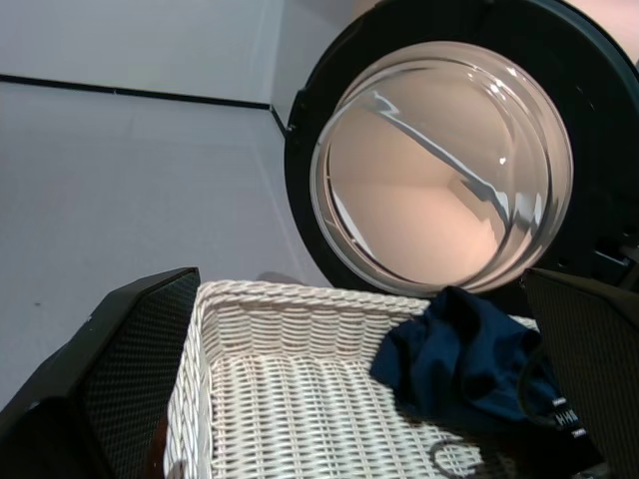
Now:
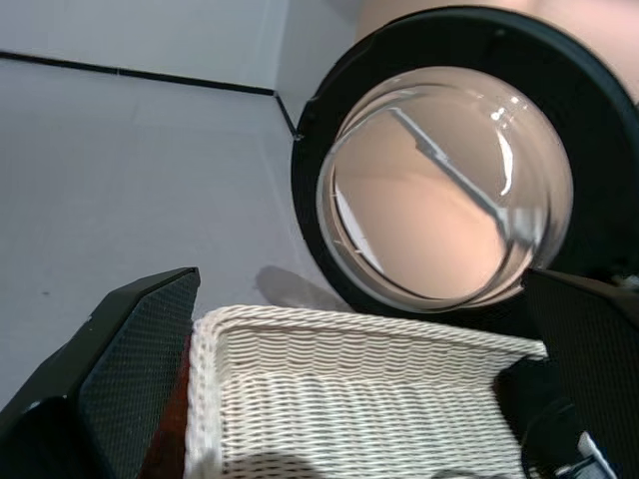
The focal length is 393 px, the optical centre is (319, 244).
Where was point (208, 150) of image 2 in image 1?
[205, 161]
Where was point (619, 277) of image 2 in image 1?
[627, 248]
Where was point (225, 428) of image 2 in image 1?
[214, 411]
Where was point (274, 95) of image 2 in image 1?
[269, 109]
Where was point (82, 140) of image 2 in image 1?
[79, 154]
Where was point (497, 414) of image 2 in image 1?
hidden
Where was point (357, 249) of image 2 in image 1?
[353, 238]
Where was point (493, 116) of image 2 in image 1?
[488, 86]
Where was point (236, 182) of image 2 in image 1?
[233, 191]
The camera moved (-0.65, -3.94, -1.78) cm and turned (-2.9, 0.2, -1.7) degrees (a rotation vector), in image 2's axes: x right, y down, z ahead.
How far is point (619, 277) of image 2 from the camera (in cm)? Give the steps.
Same point in image 1: (627, 248)
Lens distortion: small
With the camera's turn undone = (627, 248) rotated by (2.9, -0.2, 1.7) degrees = (625, 237)
Disparity in y = 237 − 277 = -40 px
Pixels from centre = 237 − 244 = -7 px
Depth = (focal length × move down − pixels from centre × move ahead) / disparity = (393 × (-3.94) − (-7) × (-1.78)) / (-40) = (-1548.42 − 12.46) / (-40) = -1560.88 / (-40) = 39.0 cm
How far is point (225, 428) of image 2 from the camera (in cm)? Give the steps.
Same point in image 1: (214, 411)
Lens distortion: small
With the camera's turn undone = (214, 411) rotated by (2.9, -0.2, 1.7) degrees = (210, 385)
Disparity in y = 385 − 428 = -43 px
Pixels from centre = 385 − 244 = 141 px
Depth = (focal length × move down − pixels from centre × move ahead) / disparity = (393 × (-3.94) − 141 × (-1.78)) / (-43) = (-1548.42 − (-250.98)) / (-43) = -1297.44 / (-43) = 30.2 cm
